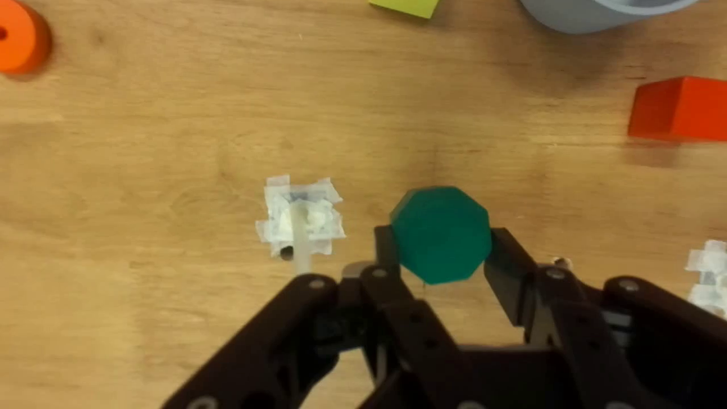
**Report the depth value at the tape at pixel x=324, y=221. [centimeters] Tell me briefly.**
The tape at pixel x=324, y=221 sits 23 centimeters from the camera.

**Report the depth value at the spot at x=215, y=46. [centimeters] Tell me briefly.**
The spot at x=215, y=46 sits 22 centimeters from the camera.

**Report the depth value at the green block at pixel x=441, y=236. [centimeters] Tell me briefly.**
The green block at pixel x=441, y=236 sits 16 centimeters from the camera.

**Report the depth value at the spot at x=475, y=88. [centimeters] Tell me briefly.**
The spot at x=475, y=88 sits 23 centimeters from the camera.

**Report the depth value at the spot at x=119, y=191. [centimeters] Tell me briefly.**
The spot at x=119, y=191 sits 23 centimeters from the camera.

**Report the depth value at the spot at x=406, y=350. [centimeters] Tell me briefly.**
The spot at x=406, y=350 sits 9 centimeters from the camera.

